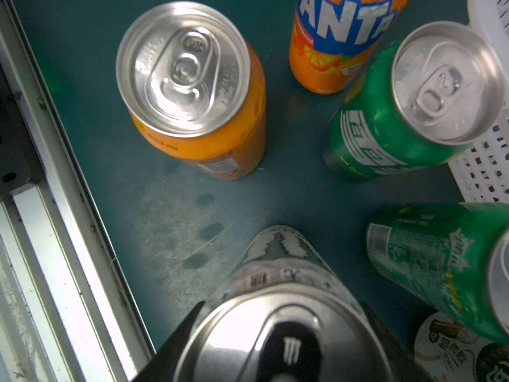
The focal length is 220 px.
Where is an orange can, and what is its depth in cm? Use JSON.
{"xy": [189, 72], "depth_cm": 9.5}
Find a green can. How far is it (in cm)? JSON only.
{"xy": [493, 261], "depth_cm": 9.8}
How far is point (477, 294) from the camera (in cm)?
10.1
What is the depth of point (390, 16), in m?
0.126
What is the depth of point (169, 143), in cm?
10.1
